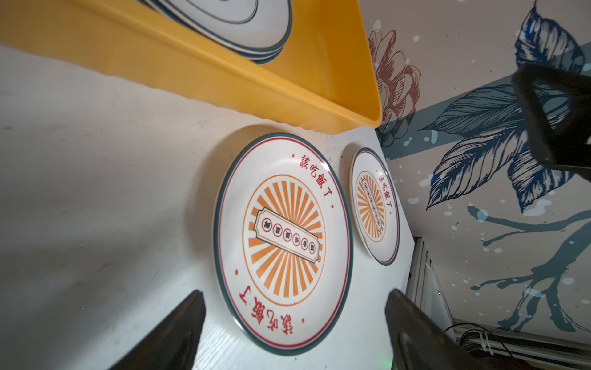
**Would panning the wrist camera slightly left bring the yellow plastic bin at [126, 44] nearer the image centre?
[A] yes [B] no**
[A]

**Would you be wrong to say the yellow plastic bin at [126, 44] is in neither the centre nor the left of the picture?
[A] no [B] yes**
[B]

